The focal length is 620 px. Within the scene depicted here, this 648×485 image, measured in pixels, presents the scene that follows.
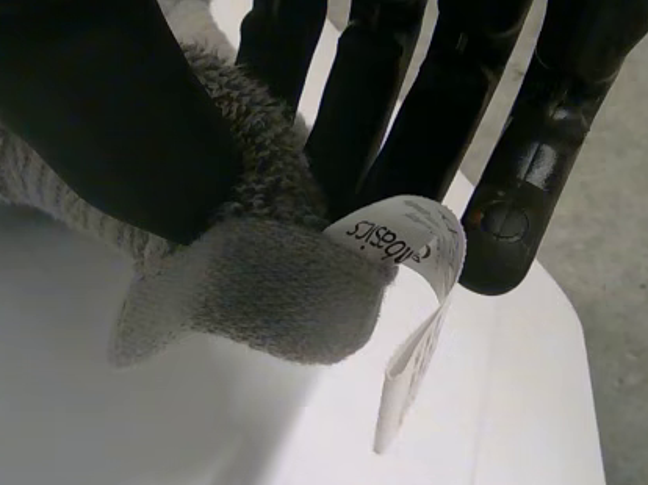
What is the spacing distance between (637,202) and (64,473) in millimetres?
717

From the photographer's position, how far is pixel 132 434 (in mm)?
172

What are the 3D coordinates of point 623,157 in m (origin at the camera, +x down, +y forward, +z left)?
(-0.095, 0.709, -0.336)

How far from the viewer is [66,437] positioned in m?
0.157

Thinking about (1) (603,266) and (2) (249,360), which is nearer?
(2) (249,360)

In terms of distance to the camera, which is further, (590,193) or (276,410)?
(590,193)

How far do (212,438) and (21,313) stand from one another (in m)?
0.069

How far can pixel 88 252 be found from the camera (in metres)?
0.198

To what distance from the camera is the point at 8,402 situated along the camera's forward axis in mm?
151

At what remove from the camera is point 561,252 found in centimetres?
77.8

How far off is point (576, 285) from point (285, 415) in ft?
2.138

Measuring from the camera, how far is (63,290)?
18.2 cm

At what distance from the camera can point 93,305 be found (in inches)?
7.36

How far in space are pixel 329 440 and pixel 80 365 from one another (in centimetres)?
10.5

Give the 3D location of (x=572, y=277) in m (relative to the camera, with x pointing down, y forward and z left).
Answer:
(0.045, 0.784, -0.311)

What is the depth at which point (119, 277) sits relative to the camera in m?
0.202

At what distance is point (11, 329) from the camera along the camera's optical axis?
163mm

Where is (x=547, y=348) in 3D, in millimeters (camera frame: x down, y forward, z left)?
(92, 536, -193)

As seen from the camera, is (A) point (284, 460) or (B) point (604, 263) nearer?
(A) point (284, 460)

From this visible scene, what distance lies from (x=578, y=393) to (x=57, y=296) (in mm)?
479

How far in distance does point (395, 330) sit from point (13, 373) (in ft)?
0.739
